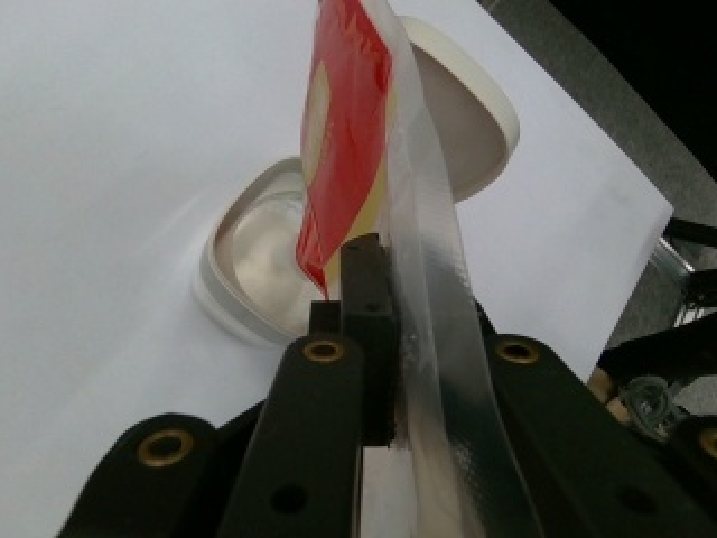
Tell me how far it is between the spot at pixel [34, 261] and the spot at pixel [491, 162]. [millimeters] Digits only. 243
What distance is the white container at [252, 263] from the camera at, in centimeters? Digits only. 30.5
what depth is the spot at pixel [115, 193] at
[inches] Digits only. 11.1
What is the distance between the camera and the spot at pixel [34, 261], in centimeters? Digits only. 25.9
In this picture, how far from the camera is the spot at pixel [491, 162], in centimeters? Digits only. 18.3
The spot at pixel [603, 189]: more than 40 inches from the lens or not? No.
